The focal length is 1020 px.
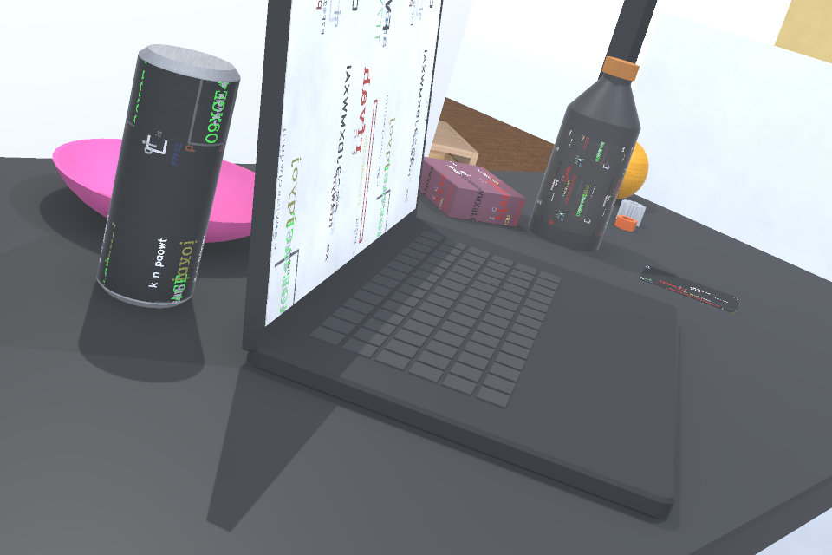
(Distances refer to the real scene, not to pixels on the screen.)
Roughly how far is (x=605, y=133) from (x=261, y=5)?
47.1cm

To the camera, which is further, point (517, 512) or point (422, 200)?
point (422, 200)

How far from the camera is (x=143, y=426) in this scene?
442 mm

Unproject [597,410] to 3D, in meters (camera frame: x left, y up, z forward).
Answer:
(-0.100, -0.073, 0.563)

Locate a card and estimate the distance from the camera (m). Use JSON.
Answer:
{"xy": [690, 289], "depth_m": 0.898}

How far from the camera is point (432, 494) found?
0.456 meters

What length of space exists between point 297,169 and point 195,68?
0.233ft

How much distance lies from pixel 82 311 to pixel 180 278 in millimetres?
54

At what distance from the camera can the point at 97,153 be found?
710 mm

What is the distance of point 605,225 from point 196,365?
1.679ft

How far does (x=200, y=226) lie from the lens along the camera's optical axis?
55.2 centimetres

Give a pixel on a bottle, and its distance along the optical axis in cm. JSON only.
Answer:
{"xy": [588, 161], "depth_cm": 89.0}

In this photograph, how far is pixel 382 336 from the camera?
0.574 meters

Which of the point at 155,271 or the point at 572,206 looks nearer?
the point at 155,271

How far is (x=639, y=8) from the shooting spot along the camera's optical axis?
349.8 cm

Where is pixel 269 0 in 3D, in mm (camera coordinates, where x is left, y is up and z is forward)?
(68, 127, 471)

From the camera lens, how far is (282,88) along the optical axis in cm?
48.7

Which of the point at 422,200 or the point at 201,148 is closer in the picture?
the point at 201,148

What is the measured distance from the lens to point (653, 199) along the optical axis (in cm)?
128.7
